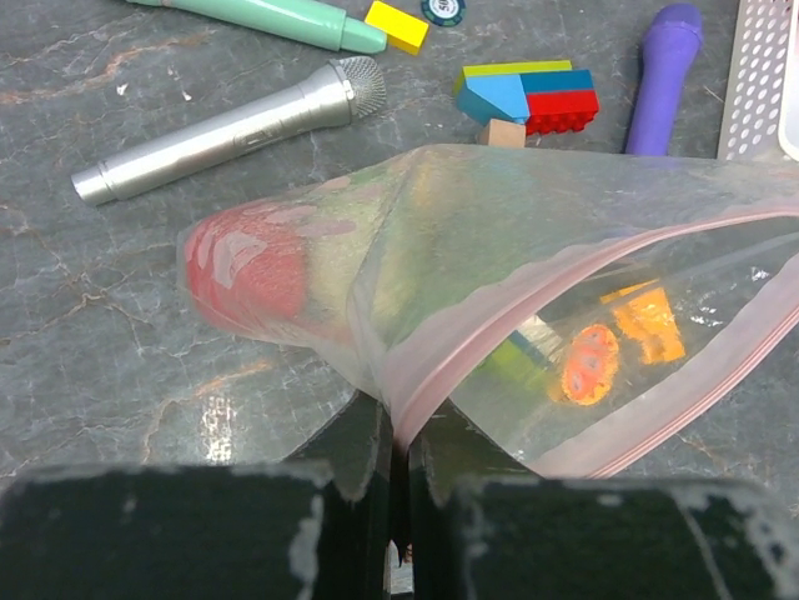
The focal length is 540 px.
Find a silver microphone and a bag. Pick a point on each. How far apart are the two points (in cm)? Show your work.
Silver microphone: pixel (341, 94), depth ≈ 39.5 cm
Bag: pixel (653, 288), depth ≈ 18.4 cm
Difference across the image ≈ 19.9 cm
Depth difference = 39.5 - 18.4 = 21.1 cm
Straight-line distance = sqrt(difference across the image^2 + depth difference^2) = sqrt(19.9^2 + 21.1^2) = 29.0 cm
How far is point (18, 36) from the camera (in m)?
0.40
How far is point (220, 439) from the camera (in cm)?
37.5
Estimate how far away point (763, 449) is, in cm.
45.1
